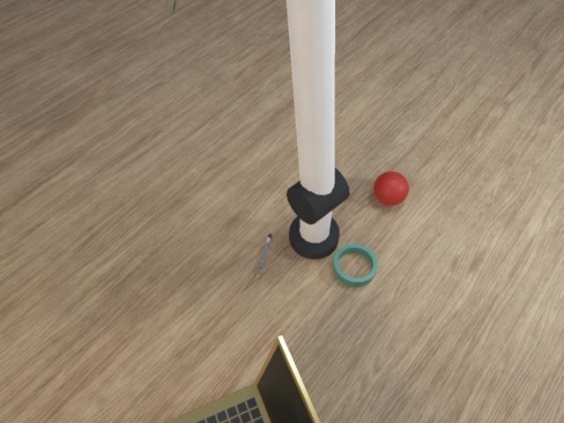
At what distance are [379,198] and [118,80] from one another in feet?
2.842

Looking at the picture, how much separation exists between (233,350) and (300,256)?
0.252 meters

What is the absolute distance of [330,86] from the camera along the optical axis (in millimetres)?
712

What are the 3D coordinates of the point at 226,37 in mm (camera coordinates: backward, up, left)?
(-1524, 573, 184)

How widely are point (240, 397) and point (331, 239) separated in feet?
1.235

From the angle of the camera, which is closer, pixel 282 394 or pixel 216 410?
pixel 282 394

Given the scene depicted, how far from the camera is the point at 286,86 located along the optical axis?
137.7 centimetres

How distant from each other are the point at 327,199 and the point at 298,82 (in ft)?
0.849

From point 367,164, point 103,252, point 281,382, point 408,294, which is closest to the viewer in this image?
point 281,382

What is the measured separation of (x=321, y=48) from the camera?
2.147ft

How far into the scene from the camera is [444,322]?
0.943 metres

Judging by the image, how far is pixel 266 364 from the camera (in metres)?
0.789

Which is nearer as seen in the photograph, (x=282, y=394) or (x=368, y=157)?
(x=282, y=394)

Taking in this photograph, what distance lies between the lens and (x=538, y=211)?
110.5 centimetres

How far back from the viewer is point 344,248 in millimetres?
1019

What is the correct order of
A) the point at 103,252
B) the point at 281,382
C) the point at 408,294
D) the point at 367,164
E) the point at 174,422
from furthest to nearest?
the point at 367,164 → the point at 103,252 → the point at 408,294 → the point at 174,422 → the point at 281,382

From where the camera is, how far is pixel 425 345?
0.915 metres

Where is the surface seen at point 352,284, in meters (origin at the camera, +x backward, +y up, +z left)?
(-0.980, -0.154, -0.150)

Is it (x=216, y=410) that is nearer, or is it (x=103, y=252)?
(x=216, y=410)

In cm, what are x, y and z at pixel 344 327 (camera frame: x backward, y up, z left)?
(-93.8, -23.5, -12.6)

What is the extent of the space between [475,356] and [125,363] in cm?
67.9

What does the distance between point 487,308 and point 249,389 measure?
1.681ft

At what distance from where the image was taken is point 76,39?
152.3 centimetres
